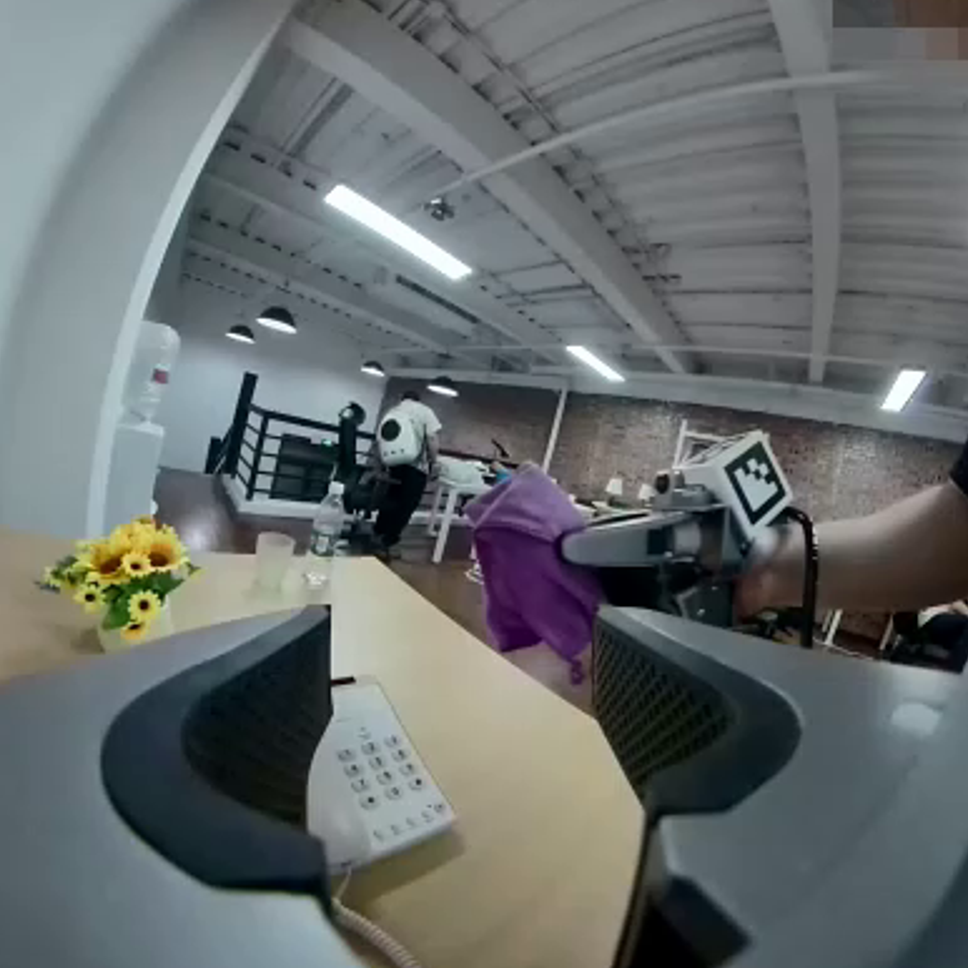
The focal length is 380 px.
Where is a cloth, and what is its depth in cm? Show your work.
Position in the image: (527, 570)
Endpoints: (483, 591), (581, 566)
Span in pixels = sqrt((581 - 483)**2 + (591 - 566)**2) = 101 px
Real span ~ 7.8 cm
Distance = focal length * real span / span in pixels = 380 * 7.8 / 101 = 29.3 cm
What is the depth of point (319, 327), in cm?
523.6
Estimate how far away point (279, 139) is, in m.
2.336
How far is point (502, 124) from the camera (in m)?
1.787
